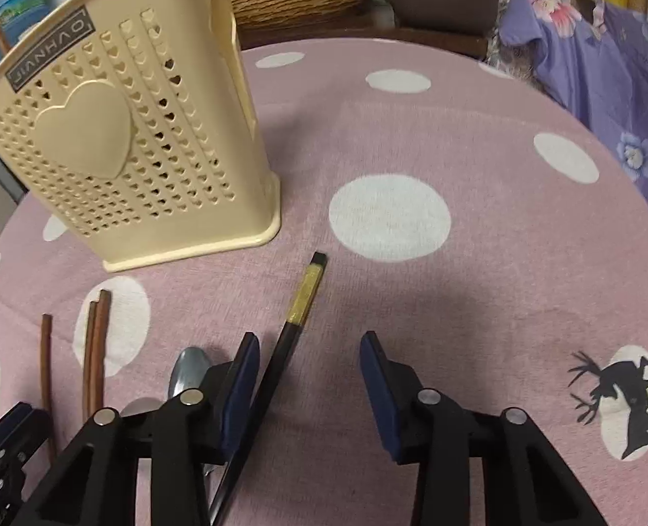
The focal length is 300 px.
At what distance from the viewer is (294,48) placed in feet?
1.27

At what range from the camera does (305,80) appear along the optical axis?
0.30m

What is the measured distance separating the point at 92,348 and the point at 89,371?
1.5 centimetres

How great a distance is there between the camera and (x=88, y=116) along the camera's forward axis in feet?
0.28

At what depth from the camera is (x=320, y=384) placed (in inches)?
4.87

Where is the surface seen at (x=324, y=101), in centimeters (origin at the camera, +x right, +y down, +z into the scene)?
(0.2, -15.4, 26.1)

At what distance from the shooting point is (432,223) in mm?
165

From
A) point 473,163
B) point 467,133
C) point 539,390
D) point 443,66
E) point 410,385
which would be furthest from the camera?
point 443,66

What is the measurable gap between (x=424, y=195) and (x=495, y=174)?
0.205 ft

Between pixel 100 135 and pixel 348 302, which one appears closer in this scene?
pixel 100 135

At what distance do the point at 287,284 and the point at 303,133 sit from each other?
14.0 cm

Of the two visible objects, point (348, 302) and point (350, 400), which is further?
point (348, 302)

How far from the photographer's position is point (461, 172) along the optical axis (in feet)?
0.61

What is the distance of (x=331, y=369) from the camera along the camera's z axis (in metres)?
0.13

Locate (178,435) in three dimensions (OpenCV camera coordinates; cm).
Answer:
(-3.5, 4.2, 5.9)

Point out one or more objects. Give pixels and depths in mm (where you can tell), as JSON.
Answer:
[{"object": "floral purple cloth", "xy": [629, 107]}, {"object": "spoons", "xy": [189, 372], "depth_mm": 114}, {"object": "gold band", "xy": [305, 295]}]

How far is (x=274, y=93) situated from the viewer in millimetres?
287

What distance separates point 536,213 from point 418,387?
151 millimetres
